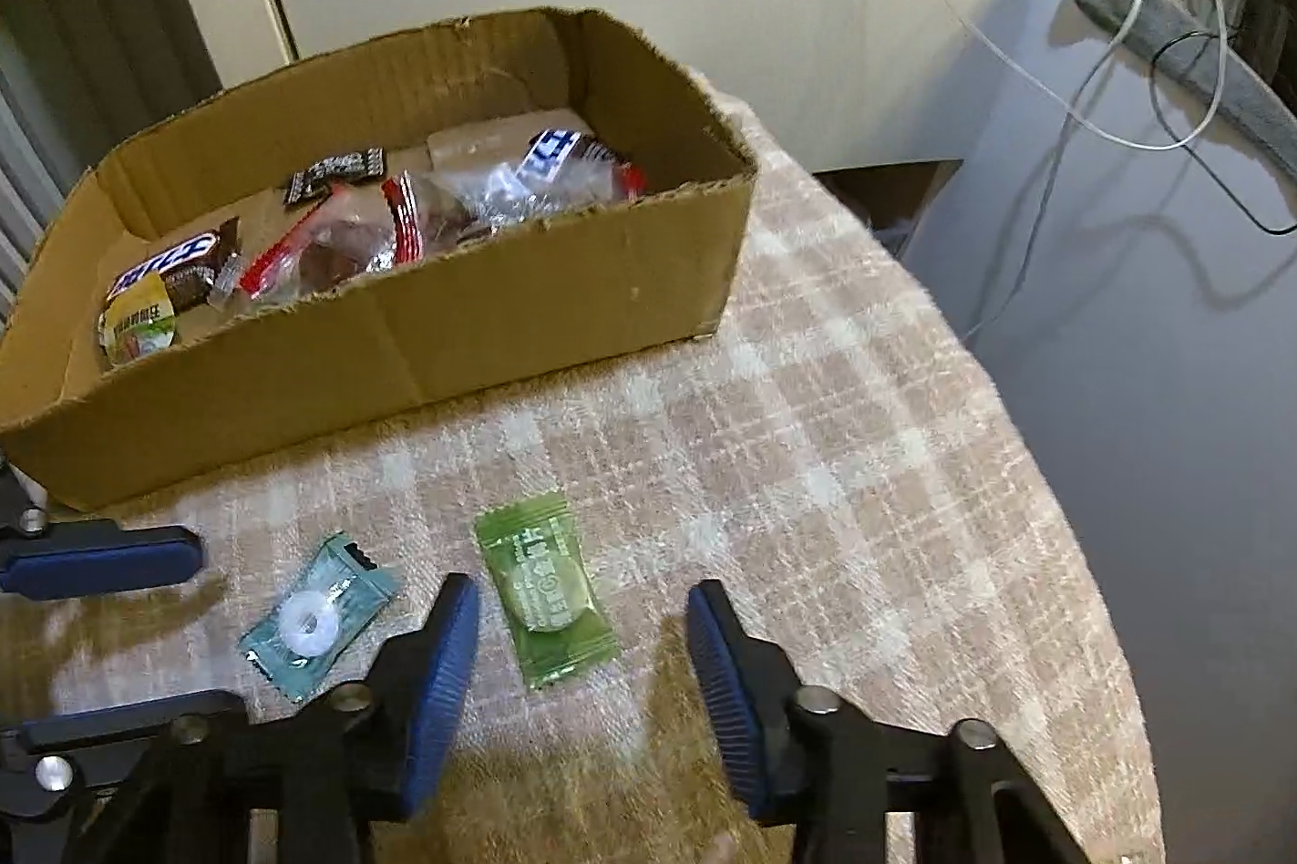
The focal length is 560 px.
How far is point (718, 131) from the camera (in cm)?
14.1
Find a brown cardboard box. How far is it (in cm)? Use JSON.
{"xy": [601, 282], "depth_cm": 13.9}
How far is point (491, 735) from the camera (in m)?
0.126
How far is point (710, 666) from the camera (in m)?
0.102
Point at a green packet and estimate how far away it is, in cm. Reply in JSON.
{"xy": [530, 541], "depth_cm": 14.3}
